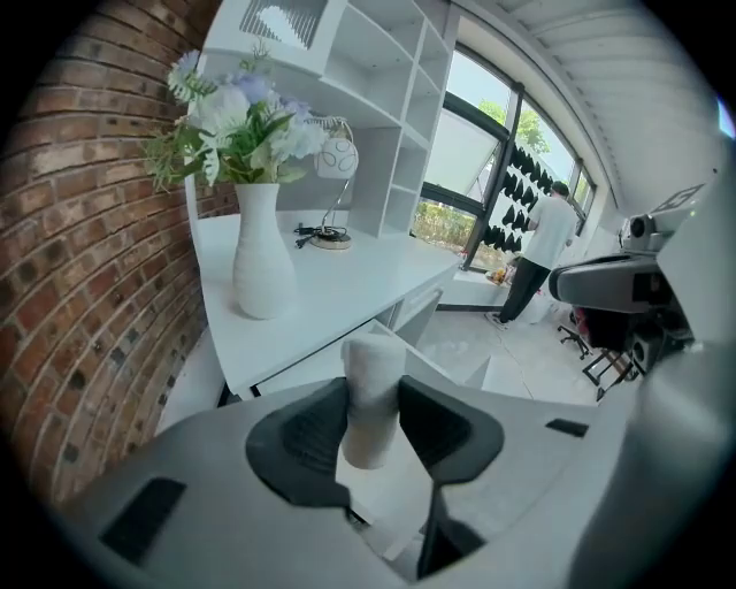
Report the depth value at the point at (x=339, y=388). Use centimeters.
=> 8.8
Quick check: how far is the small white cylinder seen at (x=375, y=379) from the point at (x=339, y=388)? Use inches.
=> 0.8
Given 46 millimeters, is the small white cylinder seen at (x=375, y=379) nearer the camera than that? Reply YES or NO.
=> NO
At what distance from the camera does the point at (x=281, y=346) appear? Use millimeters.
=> 232
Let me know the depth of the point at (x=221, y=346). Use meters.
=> 0.203
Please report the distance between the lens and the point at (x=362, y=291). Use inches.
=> 15.7
